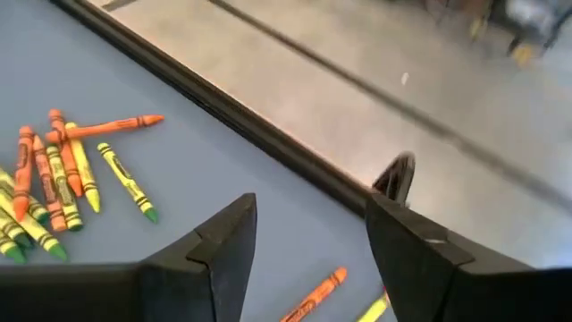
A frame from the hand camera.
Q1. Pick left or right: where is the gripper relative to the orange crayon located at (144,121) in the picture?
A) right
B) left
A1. A)

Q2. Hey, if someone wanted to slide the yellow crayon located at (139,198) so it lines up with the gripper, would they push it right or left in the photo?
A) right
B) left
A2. A)

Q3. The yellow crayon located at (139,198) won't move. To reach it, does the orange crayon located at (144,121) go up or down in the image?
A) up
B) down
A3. B)

